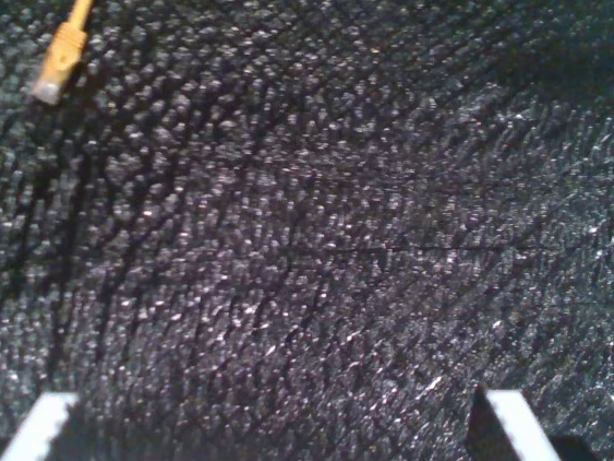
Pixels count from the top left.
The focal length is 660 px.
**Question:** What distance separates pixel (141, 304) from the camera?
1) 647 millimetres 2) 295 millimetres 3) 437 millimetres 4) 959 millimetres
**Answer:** 2) 295 millimetres

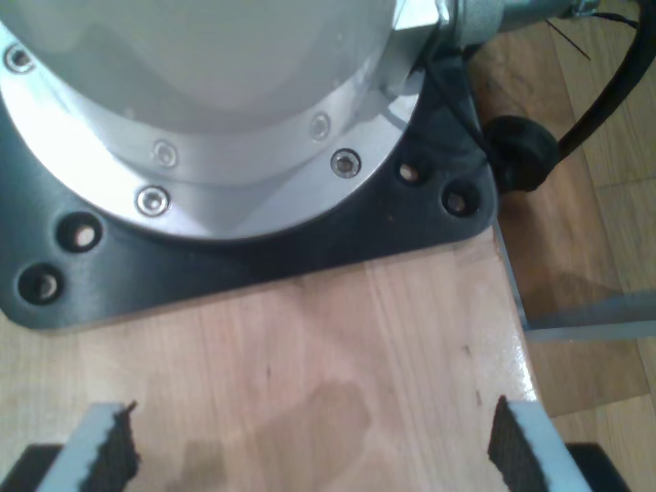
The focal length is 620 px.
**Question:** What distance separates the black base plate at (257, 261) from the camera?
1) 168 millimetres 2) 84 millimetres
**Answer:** 1) 168 millimetres

